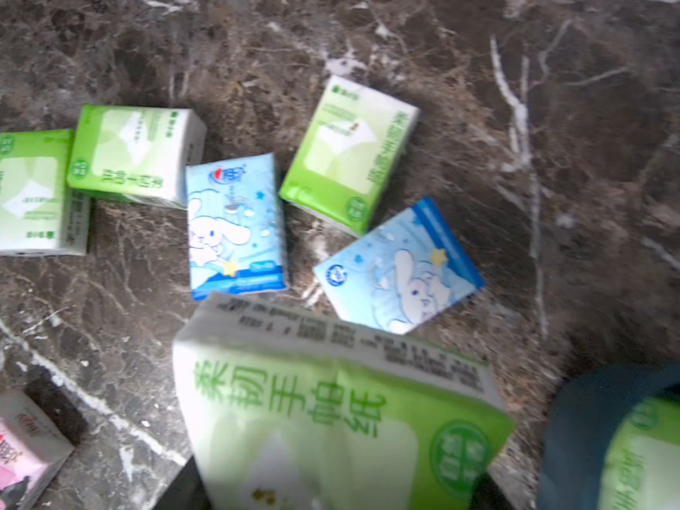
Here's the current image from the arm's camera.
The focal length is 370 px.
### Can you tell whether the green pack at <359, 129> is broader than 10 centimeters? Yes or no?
no

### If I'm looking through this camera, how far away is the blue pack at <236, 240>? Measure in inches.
about 8.0 inches

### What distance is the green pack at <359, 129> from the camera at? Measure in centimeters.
about 20.0 centimeters

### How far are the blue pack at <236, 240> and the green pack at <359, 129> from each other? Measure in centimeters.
about 8.8 centimeters

